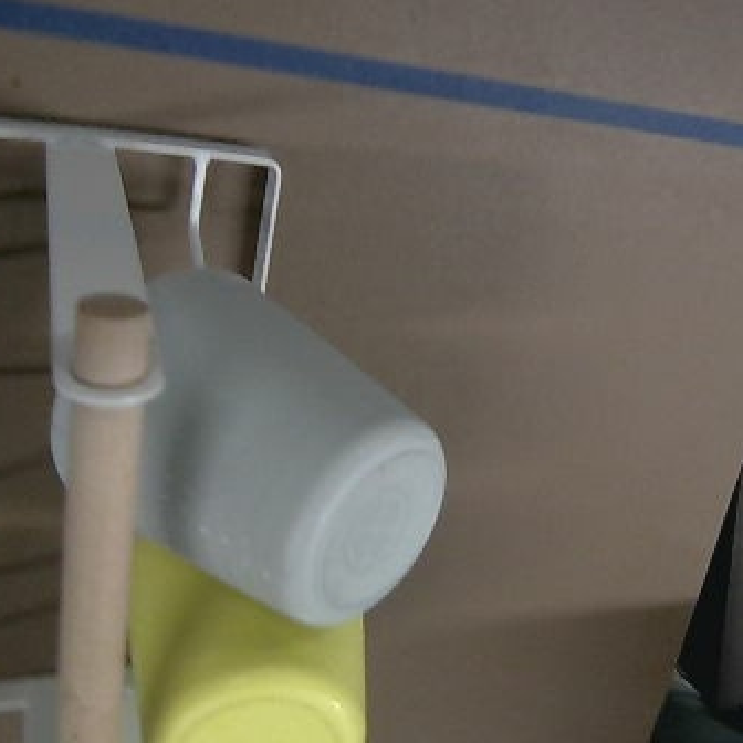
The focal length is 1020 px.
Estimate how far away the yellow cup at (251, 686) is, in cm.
26.3
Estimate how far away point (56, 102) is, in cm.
32.9
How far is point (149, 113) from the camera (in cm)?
34.2
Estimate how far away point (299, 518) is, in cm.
23.7
